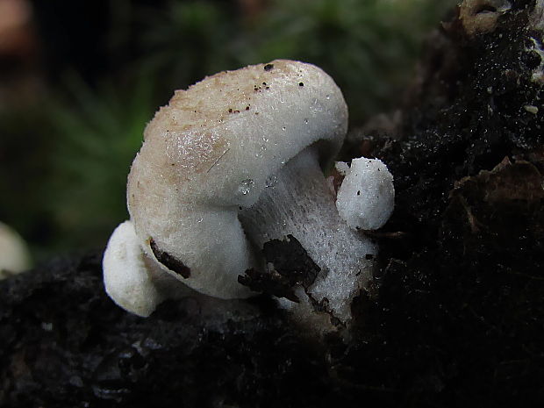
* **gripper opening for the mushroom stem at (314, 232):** 0.9 centimetres.
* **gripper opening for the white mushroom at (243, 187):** 3.1 centimetres.
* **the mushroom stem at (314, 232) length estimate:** 1.8 centimetres.
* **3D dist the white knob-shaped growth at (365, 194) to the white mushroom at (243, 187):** 1.3 centimetres.
